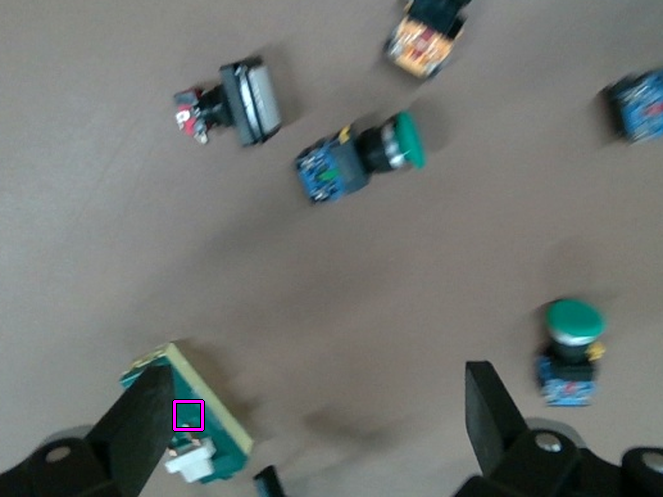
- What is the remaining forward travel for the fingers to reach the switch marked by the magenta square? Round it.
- approximately 21cm
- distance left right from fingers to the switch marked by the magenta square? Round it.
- left: 12cm
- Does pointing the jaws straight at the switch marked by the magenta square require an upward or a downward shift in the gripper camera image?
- down
